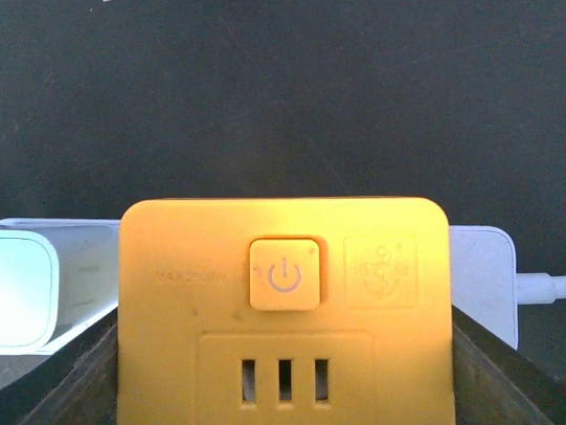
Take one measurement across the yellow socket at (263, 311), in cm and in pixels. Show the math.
Actual size ≈ 5.8 cm
Opposite edges: (119, 311), (450, 311)
Apparent size = 450 − 119 = 331 px
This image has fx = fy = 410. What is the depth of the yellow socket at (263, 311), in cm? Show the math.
Depth = focal length × actual size / apparent size = 410 × 5.8 / 331 = 7.2 cm
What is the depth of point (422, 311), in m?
0.071
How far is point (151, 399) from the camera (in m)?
0.070
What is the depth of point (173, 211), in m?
0.072
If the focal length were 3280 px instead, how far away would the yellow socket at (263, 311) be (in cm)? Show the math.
Depth = focal length × actual size / apparent size = 3280 × 5.8 / 331 = 57.5 cm
